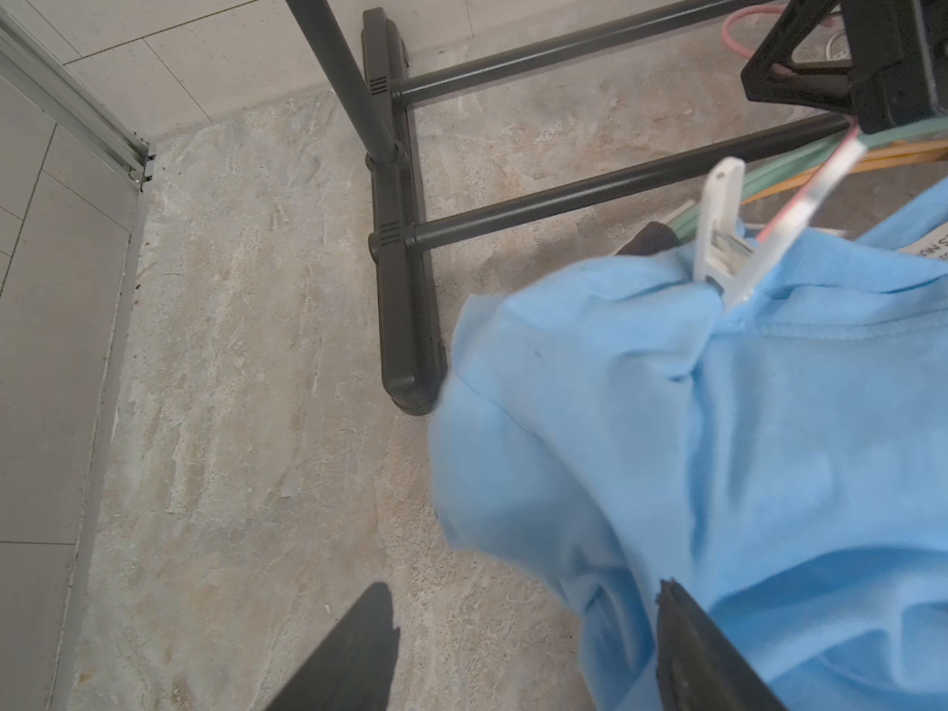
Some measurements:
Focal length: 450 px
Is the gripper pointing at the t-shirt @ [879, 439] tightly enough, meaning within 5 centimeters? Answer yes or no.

no

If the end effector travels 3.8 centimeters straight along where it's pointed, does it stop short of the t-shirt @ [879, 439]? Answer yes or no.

yes

